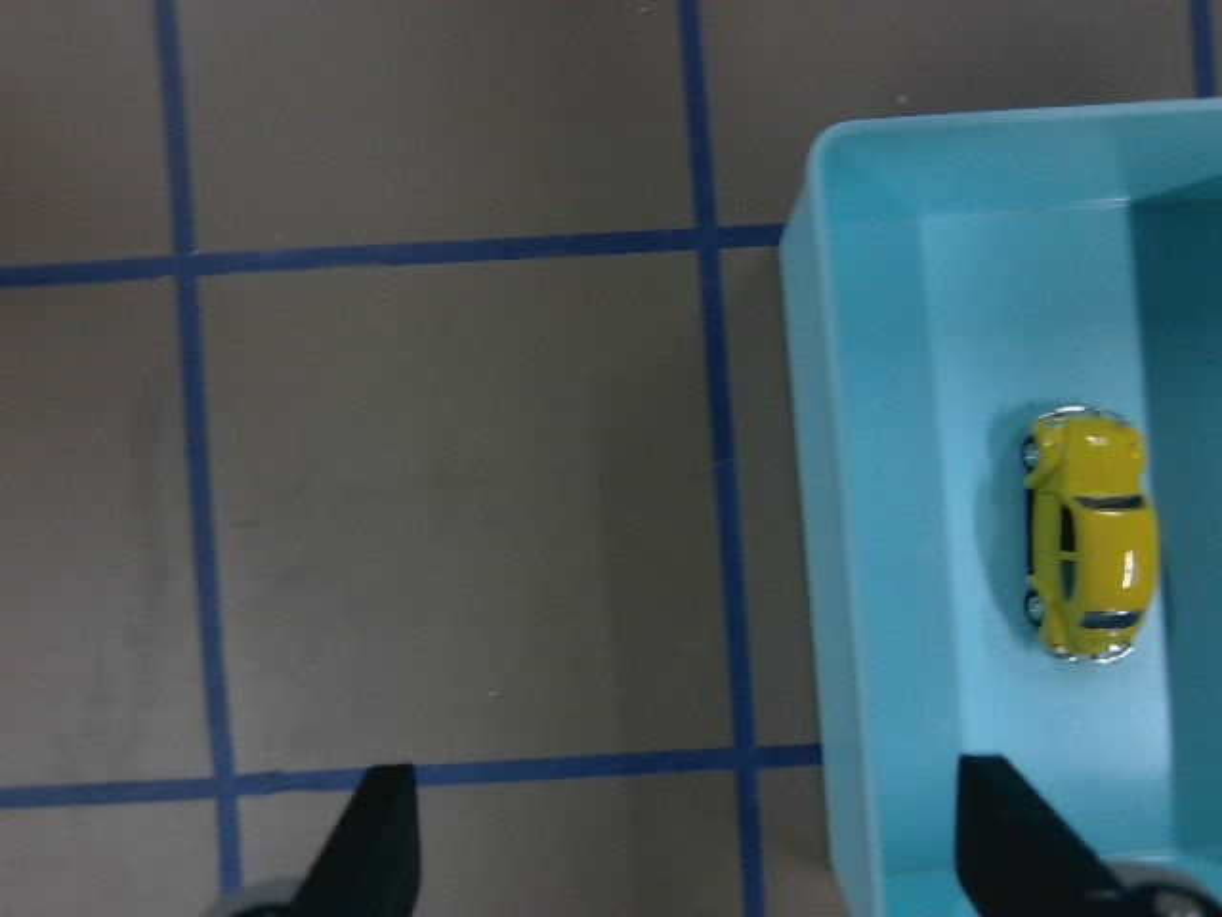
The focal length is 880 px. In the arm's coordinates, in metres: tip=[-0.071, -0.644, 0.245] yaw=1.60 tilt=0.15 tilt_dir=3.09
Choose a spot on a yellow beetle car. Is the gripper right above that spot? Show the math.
Yellow beetle car: pixel (1093, 526)
Going straight down, the gripper lands at: (638, 617)
Offset right in the picture ≈ 0.188 m
Offset up in the picture ≈ 0.039 m
Picture right, in the arm's axes = (cos(yaw), sin(yaw)) = (cos(1.60), sin(1.60)) = (-0.029, 1.000)
Picture up, in the arm's axes = (-sin(yaw), cos(yaw)) = (-1.000, -0.029)
Move = offset right × picture right + offset up × picture up = 0.188 × (-0.029, 1.000) + 0.039 × (-1.000, -0.029) = (-0.044, 0.187) m
New position = tip + move = (-0.071, -0.644) + (-0.044, 0.187) = (-0.115, -0.457) m
Length of the move = √((-0.044)² + 0.187²) = 0.192 m
Lined up (within 0.02 m)? 0.192 ≥ 0.02, so no
